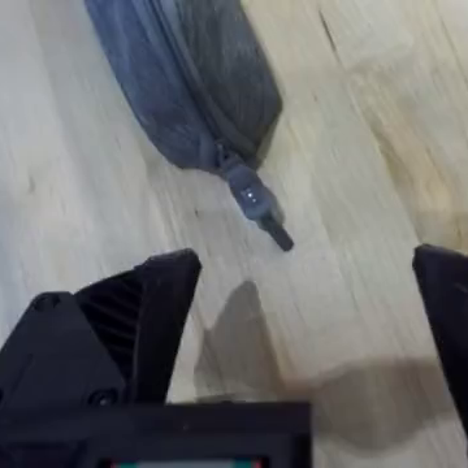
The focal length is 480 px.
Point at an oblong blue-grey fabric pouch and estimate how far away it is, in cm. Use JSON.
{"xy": [183, 52], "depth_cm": 21.6}
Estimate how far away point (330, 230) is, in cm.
27.1
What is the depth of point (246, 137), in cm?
25.8
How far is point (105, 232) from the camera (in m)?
0.29
